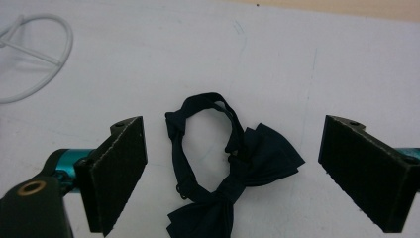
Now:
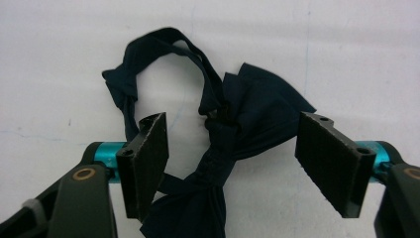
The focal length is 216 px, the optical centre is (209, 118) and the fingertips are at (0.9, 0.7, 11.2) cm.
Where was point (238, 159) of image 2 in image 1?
[247, 185]
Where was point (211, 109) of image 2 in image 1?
[233, 149]
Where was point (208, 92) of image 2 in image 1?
[233, 137]
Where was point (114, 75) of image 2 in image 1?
[173, 116]
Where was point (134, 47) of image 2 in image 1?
[189, 100]
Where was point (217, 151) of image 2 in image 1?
[234, 177]
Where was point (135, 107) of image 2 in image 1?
[182, 140]
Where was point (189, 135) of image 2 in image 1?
[215, 165]
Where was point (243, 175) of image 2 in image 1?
[248, 201]
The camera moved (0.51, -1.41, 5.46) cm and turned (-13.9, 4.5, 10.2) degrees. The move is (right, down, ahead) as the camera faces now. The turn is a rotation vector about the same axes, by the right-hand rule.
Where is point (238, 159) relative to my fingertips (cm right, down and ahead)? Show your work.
In image 1: (247, 185)
Lens distortion: small
Corrected for the turn = (247, 185) rotated by (13.9, -4.5, -10.2) degrees = (235, 125)
Shift in y = 125 − 159 = -34 px
Pixels from centre = 125 − 118 = 7 px
Depth = (focal length × move down − pixels from centre × move ahead) / shift = (216 × (-1.41) − 7 × 5.46) / (-34) = (-304.56 − 38.22) / (-34) = -342.78 / (-34) = 10.1 cm
Right of the camera = (x − centre x) × depth / focal length = (238 − 209) × 10.1 / 216 = 1.4 cm
Down from the camera = (y − centre y) × depth / focal length = (159 − 118) × 10.1 / 216 = 1.9 cm
Offset = (right, down, depth) − fingertips = (1.4, 1.9, 10.1) − (0.9, 0.7, 11.2) = (0.5, 1.2, -1.1) cm
Between the fingers? yes
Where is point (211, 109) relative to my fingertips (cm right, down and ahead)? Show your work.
In image 1: (233, 149)
Lens distortion: small
Corrected for the turn = (233, 149) rotated by (13.9, -4.5, -10.2) degrees = (216, 93)
Shift in y = 93 − 109 = -16 px
Pixels from centre = 93 − 118 = -25 px
Depth = (focal length × move down − pixels from centre × move ahead) / shift = (216 × (-1.41) − (-25) × 5.46) / (-16) = (-304.56 − (-136.5)) / (-16) = -168.06 / (-16) = 10.5 cm
Right of the camera = (x − centre x) × depth / focal length = (211 − 209) × 10.5 / 216 = 0.1 cm
Down from the camera = (y − centre y) × depth / focal length = (109 − 118) × 10.5 / 216 = -0.4 cm
Offset = (right, down, depth) − fingertips = (0.1, -0.4, 10.5) − (0.9, 0.7, 11.2) = (-0.8, -1.1, -0.7) cm
Between the fingers? maybe
